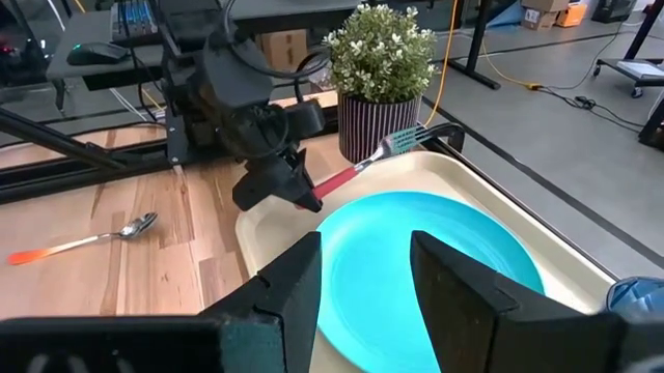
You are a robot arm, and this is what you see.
Input: how far till the fingertips are even with the fork
(Unit: cm) Number only.
Output: 43.2
Input: I need to center on the fork. Shift left or right?
Output: right
Input: 10 cm forward along the gripper axis — would that still leave it short of the spoon?
Output: yes
Input: What is the separation between the fingertips and the tray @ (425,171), in cm? Number only.
Output: 44.6
Input: Please report the left/right offset of the spoon from the gripper. (Unit: cm)
Output: 26.7 left
